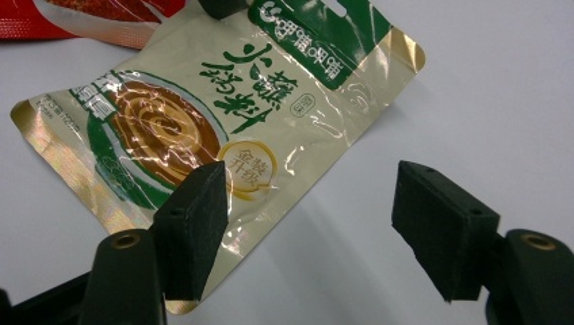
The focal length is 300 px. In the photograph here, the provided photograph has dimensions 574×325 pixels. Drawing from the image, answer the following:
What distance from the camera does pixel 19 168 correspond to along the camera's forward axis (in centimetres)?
13.3

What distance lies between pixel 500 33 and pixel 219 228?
275 millimetres

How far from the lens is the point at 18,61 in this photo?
0.527 feet

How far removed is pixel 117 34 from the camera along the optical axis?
16.8cm

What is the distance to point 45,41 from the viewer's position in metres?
0.17

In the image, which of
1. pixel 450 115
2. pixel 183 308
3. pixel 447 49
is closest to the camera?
pixel 183 308

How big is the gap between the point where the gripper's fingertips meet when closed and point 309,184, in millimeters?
37

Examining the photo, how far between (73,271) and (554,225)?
0.767 feet

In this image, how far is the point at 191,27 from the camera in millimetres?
161

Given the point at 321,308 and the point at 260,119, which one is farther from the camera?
the point at 260,119

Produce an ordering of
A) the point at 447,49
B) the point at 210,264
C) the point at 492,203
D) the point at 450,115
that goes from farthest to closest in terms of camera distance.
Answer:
the point at 447,49 > the point at 450,115 > the point at 492,203 > the point at 210,264

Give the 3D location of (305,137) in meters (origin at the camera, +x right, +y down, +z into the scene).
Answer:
(0.010, -0.013, 0.158)

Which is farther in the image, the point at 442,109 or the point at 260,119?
the point at 442,109

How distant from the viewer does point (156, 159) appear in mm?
128

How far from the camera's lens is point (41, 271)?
11.5 centimetres

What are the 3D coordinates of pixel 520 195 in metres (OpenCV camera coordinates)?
(0.132, 0.019, 0.165)

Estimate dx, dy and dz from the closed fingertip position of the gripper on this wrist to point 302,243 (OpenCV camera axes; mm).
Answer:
(-1, 31, 22)

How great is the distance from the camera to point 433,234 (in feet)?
0.26

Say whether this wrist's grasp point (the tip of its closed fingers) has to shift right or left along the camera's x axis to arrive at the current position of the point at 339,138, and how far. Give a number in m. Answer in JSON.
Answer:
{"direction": "right", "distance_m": 0.020}

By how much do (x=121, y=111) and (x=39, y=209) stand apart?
5.4cm

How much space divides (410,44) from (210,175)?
0.14 m

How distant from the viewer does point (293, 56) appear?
17.2 centimetres

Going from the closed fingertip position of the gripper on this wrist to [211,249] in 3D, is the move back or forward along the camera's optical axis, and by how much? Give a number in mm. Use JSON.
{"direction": "back", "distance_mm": 31}

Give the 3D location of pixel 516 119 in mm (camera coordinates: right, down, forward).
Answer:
(152, -28, 193)

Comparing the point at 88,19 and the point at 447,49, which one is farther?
the point at 447,49

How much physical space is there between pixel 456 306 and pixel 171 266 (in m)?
0.13

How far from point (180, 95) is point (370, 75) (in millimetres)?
102
